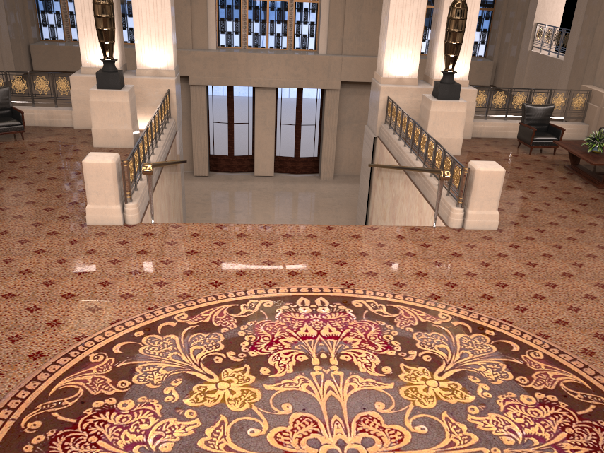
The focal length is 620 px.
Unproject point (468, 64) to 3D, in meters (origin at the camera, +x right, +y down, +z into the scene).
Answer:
(3.30, -3.16, 12.90)

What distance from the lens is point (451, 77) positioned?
11613mm

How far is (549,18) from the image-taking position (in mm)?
17423

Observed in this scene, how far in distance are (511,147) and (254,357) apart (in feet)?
29.7

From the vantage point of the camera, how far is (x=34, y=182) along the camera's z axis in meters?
9.30

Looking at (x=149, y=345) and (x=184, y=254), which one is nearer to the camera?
(x=149, y=345)

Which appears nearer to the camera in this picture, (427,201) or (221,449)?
(221,449)

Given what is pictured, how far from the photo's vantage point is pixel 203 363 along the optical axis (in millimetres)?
5133

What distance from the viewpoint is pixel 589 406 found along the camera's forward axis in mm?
4808

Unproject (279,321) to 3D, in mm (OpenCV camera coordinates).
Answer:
(-215, 897, 5854)

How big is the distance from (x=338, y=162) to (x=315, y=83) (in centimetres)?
279

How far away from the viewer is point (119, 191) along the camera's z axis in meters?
7.86

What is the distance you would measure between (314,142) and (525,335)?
15.0m

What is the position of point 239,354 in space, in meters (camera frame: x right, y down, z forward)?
(-0.54, 1.10, 5.29)

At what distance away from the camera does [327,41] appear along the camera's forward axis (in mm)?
19115

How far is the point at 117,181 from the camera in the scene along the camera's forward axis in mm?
7785

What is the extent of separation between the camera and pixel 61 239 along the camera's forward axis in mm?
7416

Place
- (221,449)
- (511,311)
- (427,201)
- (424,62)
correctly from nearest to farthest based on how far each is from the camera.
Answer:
(221,449)
(511,311)
(427,201)
(424,62)

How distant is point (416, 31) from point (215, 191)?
8.17m

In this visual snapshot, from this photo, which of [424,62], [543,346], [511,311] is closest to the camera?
[543,346]

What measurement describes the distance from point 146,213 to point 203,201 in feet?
31.1

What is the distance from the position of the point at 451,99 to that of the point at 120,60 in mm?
6286

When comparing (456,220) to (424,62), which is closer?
(456,220)
